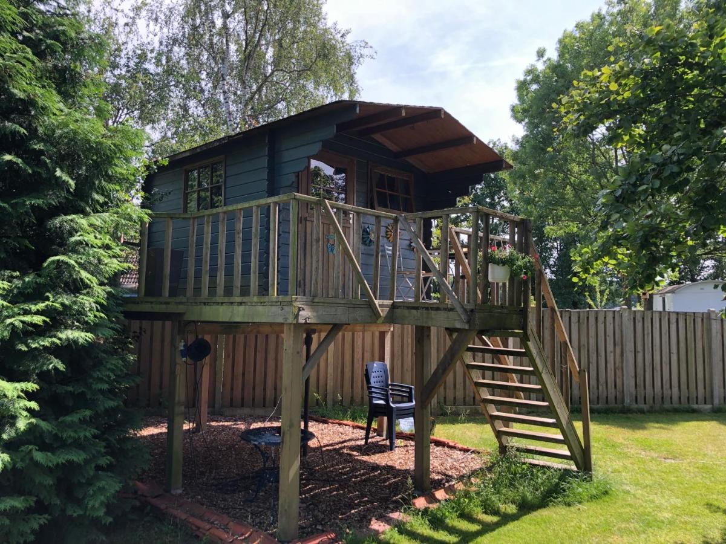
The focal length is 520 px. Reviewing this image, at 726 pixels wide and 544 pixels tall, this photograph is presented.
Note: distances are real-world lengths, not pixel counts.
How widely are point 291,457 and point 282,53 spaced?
17.2 meters

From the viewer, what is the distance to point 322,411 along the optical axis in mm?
9766

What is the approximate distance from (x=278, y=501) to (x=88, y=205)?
346 centimetres

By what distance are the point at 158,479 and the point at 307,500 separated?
1.92m

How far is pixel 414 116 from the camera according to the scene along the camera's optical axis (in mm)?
7172

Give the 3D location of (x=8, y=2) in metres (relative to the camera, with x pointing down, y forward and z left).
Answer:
(-2.48, 4.82, 3.26)

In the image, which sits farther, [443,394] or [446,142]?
[443,394]

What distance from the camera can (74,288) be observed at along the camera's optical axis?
5.00 meters

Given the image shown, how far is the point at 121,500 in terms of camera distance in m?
5.07

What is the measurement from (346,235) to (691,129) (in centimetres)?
412

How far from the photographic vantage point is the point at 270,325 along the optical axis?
7672mm

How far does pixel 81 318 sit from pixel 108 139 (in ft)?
6.02

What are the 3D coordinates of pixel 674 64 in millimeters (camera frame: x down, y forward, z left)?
(-1810, 4566, -2716)

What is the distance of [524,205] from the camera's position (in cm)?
1839

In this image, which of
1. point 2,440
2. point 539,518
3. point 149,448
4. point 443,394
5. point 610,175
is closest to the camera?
point 2,440

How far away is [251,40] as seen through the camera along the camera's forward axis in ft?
61.2

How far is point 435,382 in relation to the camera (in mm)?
5633

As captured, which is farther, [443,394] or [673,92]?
[443,394]

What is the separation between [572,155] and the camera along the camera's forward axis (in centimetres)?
1708

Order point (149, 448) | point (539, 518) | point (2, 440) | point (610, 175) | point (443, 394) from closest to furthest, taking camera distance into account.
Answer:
point (2, 440) → point (539, 518) → point (149, 448) → point (443, 394) → point (610, 175)

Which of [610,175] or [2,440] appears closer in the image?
[2,440]

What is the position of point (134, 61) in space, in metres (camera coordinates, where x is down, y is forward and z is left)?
(-7.29, 18.19, 7.94)

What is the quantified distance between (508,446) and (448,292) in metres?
2.91
